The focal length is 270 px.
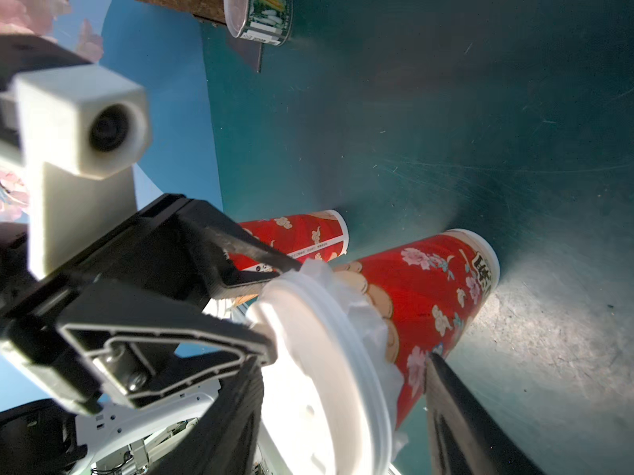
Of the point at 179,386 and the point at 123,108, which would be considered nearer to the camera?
the point at 123,108

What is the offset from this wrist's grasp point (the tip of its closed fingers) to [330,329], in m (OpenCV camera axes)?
(-0.003, -0.015, 0.002)

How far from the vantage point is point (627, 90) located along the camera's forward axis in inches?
5.04

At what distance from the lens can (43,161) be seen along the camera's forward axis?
0.10 metres

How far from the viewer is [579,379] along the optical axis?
0.17 meters

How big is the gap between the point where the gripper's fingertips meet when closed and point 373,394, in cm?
1.4

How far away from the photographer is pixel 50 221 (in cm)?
11.6

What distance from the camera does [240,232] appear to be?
0.17 metres

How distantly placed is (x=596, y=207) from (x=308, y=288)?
182mm

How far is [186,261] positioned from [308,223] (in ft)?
0.51

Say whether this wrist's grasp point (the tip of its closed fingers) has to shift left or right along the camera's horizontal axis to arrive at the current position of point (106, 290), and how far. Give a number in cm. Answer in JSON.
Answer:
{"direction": "left", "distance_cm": 9.7}

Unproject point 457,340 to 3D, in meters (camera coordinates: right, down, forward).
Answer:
(0.080, 0.054, 0.149)

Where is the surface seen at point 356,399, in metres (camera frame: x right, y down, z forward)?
(0.015, 0.053, 0.097)

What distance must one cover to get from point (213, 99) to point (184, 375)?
2.101 feet

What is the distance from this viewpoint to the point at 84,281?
0.410 feet

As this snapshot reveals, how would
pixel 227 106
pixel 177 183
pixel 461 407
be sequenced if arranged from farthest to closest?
pixel 177 183, pixel 227 106, pixel 461 407

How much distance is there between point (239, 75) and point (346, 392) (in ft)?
1.79

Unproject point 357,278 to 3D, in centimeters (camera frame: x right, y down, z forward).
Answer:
(2.0, 1.8, 12.7)

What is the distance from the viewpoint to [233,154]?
597mm

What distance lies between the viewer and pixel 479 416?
67mm

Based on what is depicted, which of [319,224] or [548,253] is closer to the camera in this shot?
[548,253]

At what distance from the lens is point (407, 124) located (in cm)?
23.9

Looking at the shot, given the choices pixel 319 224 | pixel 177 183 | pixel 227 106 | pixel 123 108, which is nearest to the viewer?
pixel 123 108

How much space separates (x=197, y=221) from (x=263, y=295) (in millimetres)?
71

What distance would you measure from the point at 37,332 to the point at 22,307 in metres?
0.01

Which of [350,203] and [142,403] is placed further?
[350,203]

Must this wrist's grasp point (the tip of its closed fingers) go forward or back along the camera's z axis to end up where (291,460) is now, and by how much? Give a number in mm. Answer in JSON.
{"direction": "forward", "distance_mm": 35}
